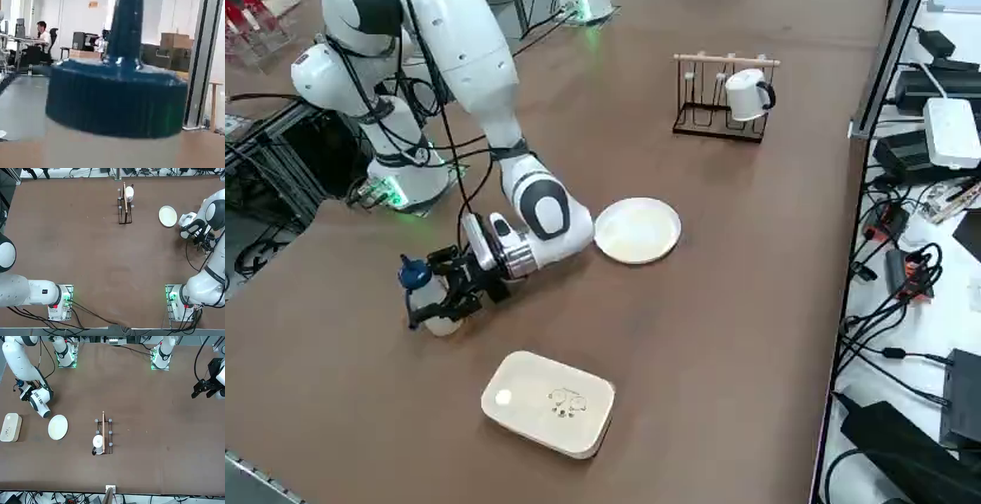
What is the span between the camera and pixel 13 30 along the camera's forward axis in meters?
6.222

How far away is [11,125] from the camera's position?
9.342ft

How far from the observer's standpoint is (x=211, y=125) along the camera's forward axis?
2.960m

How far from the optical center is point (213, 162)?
46.6 centimetres

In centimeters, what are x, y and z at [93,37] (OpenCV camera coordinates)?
(-15.3, -39.4, 243.8)

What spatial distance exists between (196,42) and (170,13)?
4380mm

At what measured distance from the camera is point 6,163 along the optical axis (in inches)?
15.19

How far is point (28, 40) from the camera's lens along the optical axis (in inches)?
238.23

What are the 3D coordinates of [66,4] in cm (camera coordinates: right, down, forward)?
(-99.7, -176.5, 645.6)

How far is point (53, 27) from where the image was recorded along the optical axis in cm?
655.8

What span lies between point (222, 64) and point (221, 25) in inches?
20.23

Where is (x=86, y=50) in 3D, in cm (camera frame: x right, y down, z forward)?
(-21.6, -28.1, 244.6)

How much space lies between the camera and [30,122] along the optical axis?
2.999 meters

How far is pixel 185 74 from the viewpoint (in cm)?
271.6

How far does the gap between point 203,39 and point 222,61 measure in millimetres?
3206

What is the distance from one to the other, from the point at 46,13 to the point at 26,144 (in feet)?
21.750

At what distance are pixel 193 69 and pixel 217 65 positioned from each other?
3.231m

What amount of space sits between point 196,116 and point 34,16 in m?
6.220

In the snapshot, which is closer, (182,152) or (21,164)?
(21,164)
